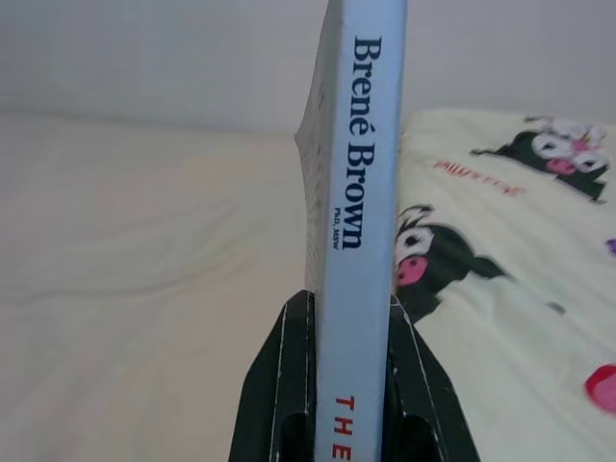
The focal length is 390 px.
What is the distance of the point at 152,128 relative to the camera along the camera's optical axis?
94.2 cm

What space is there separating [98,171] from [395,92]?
850 millimetres

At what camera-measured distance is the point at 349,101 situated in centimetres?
6.7

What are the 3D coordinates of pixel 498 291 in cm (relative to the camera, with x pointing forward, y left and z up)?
(37.6, -18.3, -5.9)

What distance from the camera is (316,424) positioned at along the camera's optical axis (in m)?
0.07

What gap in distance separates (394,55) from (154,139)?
2.984 ft

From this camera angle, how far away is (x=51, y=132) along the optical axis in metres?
0.89

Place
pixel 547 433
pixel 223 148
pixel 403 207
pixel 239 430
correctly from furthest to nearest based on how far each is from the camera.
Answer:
pixel 223 148, pixel 403 207, pixel 547 433, pixel 239 430

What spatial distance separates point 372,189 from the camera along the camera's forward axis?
2.61 inches

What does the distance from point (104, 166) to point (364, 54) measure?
2.786ft

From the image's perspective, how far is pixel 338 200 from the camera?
0.07 metres

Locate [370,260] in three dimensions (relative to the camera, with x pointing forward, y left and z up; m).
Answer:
(0.066, -0.010, -0.005)

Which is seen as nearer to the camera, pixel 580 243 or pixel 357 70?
pixel 357 70

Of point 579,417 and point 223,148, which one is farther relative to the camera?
point 223,148

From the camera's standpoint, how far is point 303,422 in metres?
0.06

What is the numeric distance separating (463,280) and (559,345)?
0.11 m

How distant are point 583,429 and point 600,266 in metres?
0.20

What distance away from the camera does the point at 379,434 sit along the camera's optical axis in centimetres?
6.7

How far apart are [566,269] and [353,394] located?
0.43 metres

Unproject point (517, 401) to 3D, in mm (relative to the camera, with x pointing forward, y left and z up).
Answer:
(301, -162, -134)

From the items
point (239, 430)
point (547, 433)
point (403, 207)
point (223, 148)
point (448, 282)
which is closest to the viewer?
point (239, 430)

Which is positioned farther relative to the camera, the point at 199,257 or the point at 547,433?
the point at 199,257

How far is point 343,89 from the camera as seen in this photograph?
6.7cm
